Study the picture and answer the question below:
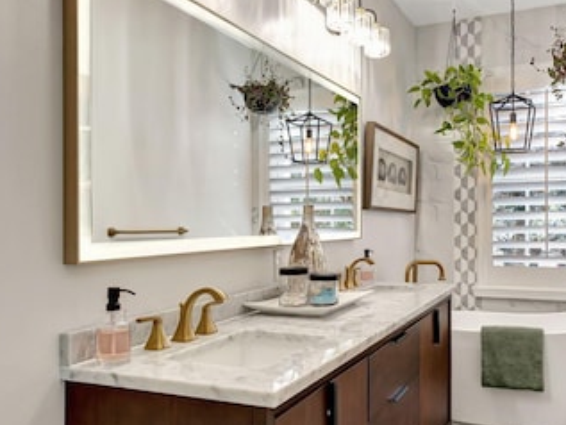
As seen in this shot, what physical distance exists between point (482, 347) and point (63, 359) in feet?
8.82

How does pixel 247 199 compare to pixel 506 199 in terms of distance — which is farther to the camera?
pixel 506 199

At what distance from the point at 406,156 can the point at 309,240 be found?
185cm

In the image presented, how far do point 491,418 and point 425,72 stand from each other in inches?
92.6

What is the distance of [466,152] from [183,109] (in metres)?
2.73

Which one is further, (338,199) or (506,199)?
(506,199)

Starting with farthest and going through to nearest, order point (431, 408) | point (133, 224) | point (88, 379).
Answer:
point (431, 408) → point (133, 224) → point (88, 379)

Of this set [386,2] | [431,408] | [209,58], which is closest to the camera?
[209,58]

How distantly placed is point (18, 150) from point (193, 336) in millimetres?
750

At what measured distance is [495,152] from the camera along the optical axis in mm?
4118

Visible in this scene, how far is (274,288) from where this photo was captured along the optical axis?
7.81 ft

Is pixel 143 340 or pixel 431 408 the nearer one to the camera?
pixel 143 340

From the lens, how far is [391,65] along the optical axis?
3975 millimetres

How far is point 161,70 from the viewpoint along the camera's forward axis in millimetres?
1802

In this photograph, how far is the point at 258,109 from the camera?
229 centimetres

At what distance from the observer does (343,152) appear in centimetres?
302

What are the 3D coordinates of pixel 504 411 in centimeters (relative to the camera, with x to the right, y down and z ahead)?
(134, 120, 341)

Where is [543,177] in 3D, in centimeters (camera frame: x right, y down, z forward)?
(188, -25, 406)

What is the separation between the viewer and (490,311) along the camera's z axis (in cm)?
415

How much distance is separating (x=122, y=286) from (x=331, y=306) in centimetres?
84

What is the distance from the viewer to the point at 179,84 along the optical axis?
1.89 m

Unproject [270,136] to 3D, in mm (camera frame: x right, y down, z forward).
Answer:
(-45, -308, 2362)

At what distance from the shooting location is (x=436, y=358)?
2.71 metres
